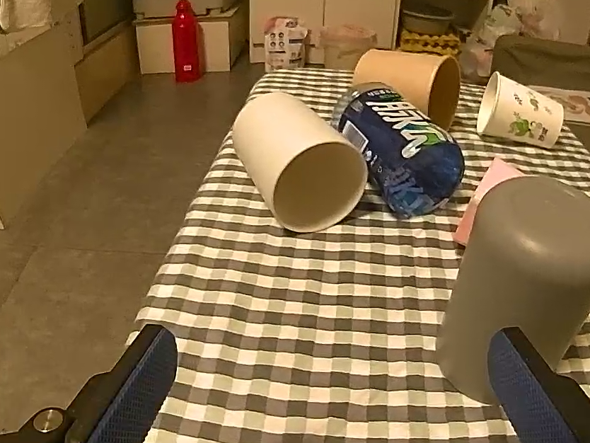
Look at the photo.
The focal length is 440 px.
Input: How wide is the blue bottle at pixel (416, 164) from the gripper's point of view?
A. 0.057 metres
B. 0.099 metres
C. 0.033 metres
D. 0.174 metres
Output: A
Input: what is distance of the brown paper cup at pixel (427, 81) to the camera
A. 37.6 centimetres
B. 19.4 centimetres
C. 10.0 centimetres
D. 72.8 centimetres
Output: A
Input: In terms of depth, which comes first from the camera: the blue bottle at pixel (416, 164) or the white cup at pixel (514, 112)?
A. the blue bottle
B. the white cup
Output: A
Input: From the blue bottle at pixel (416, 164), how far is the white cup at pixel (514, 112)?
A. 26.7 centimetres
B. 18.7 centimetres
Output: B
